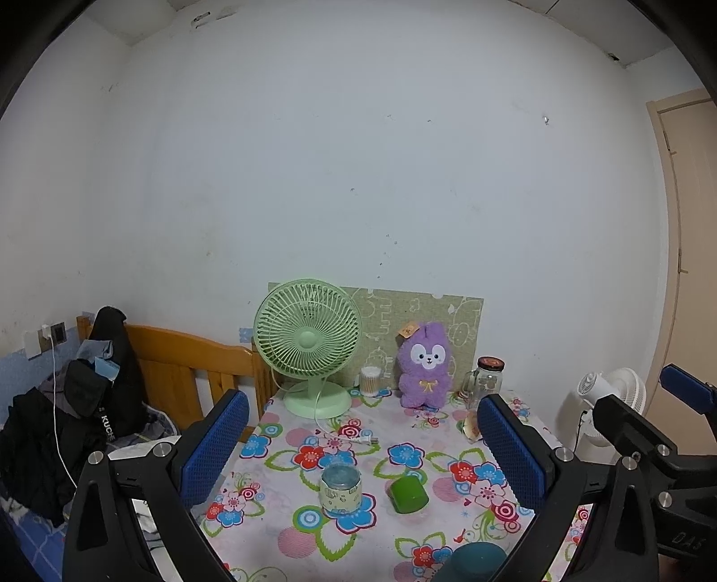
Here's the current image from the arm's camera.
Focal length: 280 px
Please report the distance between the lens and the green cup at pixel <408, 494>.
0.344 meters
is the point at <316, 178> further away than 0.35 meters from cam
yep
From the camera's point of view, which is nearer: the pale patterned cup at pixel <340, 488> or the point at <236, 289>?
the pale patterned cup at pixel <340, 488>
Which object, the point at <160, 416> or the point at <194, 104>, has more distance to the camera?
the point at <160, 416>
I'm trying to tell which is farther from the camera, the point at <317, 424> or the point at <420, 199>.
the point at <420, 199>
